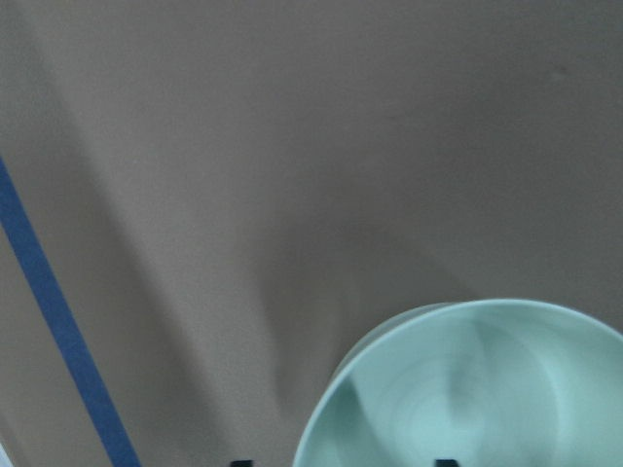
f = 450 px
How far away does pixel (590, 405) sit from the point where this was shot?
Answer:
roughly 16.7 centimeters
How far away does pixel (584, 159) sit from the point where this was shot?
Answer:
roughly 16.7 centimeters
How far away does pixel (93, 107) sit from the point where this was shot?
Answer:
roughly 16.1 centimeters
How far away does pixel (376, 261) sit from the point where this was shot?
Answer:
roughly 16.8 centimeters
